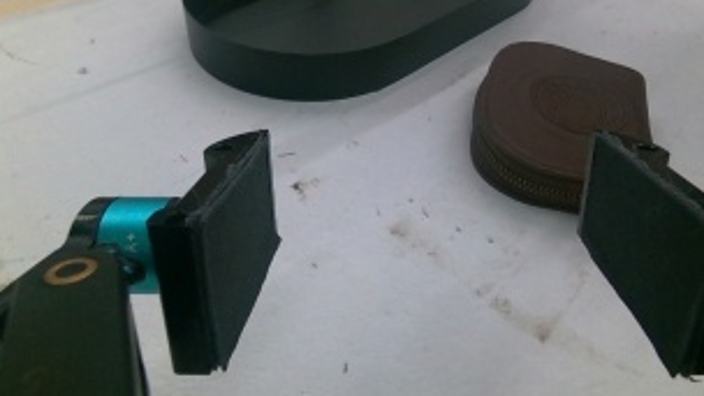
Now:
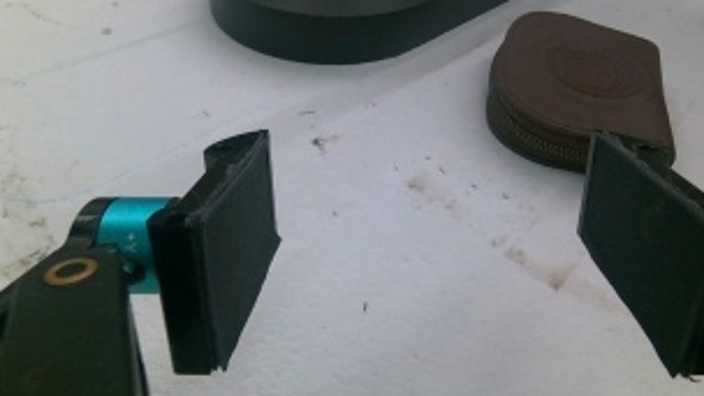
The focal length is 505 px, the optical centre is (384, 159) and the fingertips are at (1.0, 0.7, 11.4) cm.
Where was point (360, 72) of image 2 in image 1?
[341, 109]
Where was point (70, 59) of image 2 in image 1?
[44, 102]
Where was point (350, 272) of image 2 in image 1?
[330, 329]
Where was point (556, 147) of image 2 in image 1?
[542, 186]
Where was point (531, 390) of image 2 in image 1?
out of view
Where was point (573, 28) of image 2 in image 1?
[557, 58]
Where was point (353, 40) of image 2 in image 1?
[334, 74]
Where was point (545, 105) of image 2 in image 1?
[529, 143]
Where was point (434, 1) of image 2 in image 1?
[417, 31]
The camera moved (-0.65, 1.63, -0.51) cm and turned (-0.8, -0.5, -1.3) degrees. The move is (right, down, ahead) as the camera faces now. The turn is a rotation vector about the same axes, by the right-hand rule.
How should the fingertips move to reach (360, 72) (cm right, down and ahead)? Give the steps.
In image 1: (341, 109)
Lens distortion: small
Without the rotation = (341, 109) rotated by (0.8, 0.5, 1.3) degrees = (347, 101)
Shift in y = 101 - 72 = 29 px
Pixels from centre = 101 - 159 = -58 px
Depth = (focal length · move down - pixels from centre · move ahead) / shift = (505 · 1.63 - (-58) · (-0.51)) / 29 = (823.15 - 29.58) / 29 = 793.57 / 29 = 27.4 cm
Right of the camera = (x - centre x) · depth / focal length = (360 - 384) · 27.4 / 505 = -1.3 cm
Down from the camera = (y - centre y) · depth / focal length = (72 - 159) · 27.4 / 505 = -4.7 cm
Offset = (right, down, depth) - fingertips = (-1.3, -4.7, 27.4) - (1.0, 0.7, 11.4) = (-2.3, -5.4, 16.0) cm
Is that point where the fingertips would close? no
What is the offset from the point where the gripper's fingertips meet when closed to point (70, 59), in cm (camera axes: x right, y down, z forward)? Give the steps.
In image 1: (44, 102)
Lens distortion: small
Without the rotation = (44, 102) rotated by (0.8, 0.5, 1.3) degrees = (51, 88)
Shift in y = 88 - 59 = 29 px
Pixels from centre = 88 - 159 = -71 px
Depth = (focal length · move down - pixels from centre · move ahead) / shift = (505 · 1.63 - (-71) · (-0.51)) / 29 = (823.15 - 36.21) / 29 = 786.94 / 29 = 27.1 cm
Right of the camera ≈ -17.1 cm
Down from the camera ≈ -5.5 cm
Offset = (right, down, depth) - fingertips = (-17.1, -5.5, 27.1) - (1.0, 0.7, 11.4) = (-18.1, -6.2, 15.7) cm
Is that point where the fingertips would close? no
